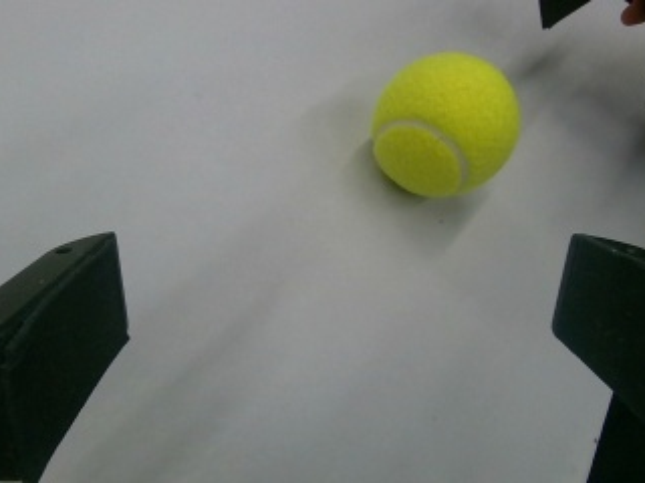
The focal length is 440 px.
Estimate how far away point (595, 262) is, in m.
0.081
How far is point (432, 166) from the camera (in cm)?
18.8
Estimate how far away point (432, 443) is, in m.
0.173
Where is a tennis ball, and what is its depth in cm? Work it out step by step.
Pixel: (448, 109)
Endpoints: (412, 192), (478, 58)
Span in pixels = √((478 − 412)² + (192 − 58)²) = 149 px
True span ≈ 6.2 cm
Distance from the camera = focal length × true span ÷ span in pixels = 440 × 6.2 ÷ 149 = 18.3 cm
